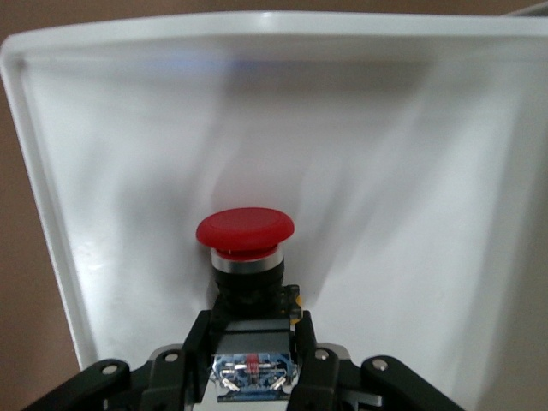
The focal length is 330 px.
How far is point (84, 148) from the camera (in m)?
0.132
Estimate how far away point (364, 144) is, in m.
0.151
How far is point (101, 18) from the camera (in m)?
0.188
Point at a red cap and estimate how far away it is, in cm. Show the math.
Pixel: (250, 231)
Edges: (196, 233), (292, 233)
Span in the image = 292 - 196 = 96 px
Actual span ~ 3.7 cm
Depth = focal length * actual span / span in the image = 330 * 3.7 / 96 = 12.7 cm
